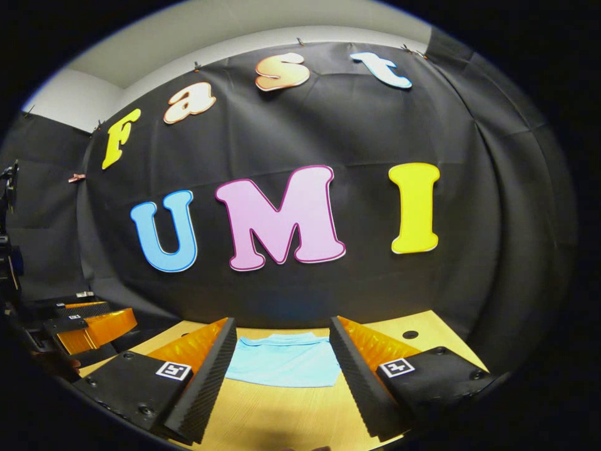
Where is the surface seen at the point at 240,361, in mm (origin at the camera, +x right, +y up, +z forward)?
(-174, -486, 473)

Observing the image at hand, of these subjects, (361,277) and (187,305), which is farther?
(187,305)

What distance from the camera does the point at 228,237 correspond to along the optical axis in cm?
58.6

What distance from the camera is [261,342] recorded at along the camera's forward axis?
0.594 metres

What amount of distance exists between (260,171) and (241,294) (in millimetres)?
453

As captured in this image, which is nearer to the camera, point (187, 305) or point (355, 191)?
point (355, 191)

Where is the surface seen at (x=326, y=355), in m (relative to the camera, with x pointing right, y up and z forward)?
(0.094, -0.454, 0.499)

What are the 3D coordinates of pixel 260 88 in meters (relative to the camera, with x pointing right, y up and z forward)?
(-0.122, 0.538, 0.532)

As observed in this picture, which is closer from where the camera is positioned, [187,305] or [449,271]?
[449,271]

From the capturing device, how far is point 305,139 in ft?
1.795

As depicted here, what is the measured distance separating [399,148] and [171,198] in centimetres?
75.7

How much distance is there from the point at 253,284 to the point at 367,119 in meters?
0.698

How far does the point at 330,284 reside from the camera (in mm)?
599

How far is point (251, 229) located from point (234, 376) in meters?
0.504

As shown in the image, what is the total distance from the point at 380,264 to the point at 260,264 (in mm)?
369

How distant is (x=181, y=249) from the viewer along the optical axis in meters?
0.588

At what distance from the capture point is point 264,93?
1.762 ft

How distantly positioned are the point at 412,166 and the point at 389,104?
25.5 centimetres

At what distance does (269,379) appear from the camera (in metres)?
0.381

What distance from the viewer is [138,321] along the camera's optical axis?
2.089ft

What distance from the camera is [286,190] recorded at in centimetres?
56.1
